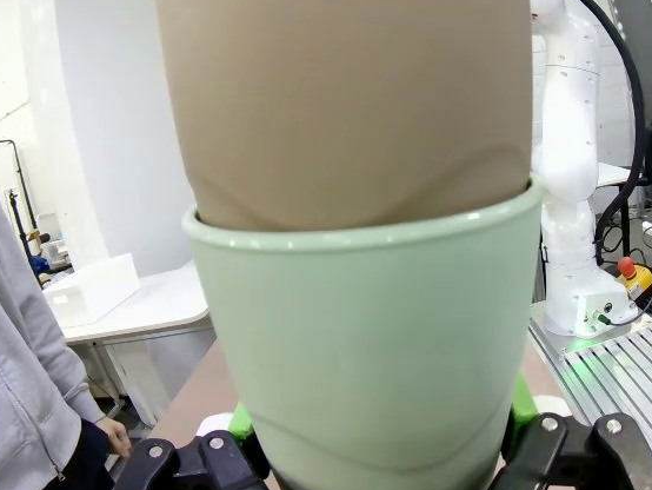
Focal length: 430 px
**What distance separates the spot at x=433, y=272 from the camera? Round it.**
7 centimetres.

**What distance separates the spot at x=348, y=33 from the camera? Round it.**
6 centimetres.

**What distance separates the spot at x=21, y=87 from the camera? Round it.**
298 centimetres.

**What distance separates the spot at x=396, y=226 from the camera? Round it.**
6 centimetres.

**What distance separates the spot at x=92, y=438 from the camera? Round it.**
61 centimetres.

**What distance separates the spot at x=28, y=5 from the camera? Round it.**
158 centimetres.

